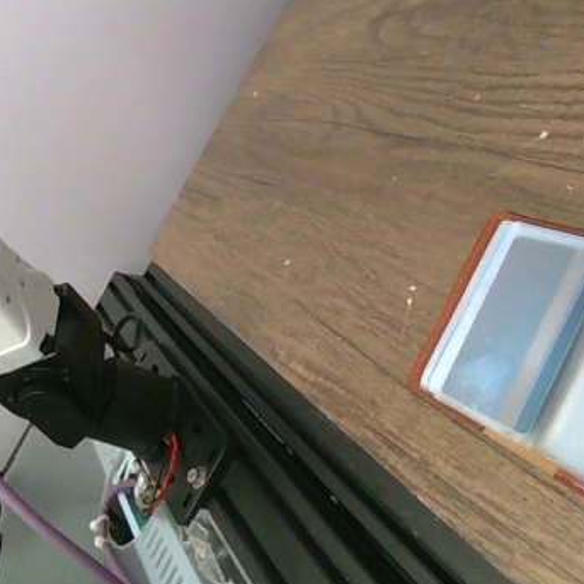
Prompt: If the gripper moved left, as seen from its wrist camera, would that carry it toward the blue credit card at (530, 315)?
Response: no

Prompt: Seen from the wrist camera, if the blue credit card at (530, 315) were carried over to a box held by the gripper, which way would the blue credit card at (530, 315) move, left or right?
Response: left

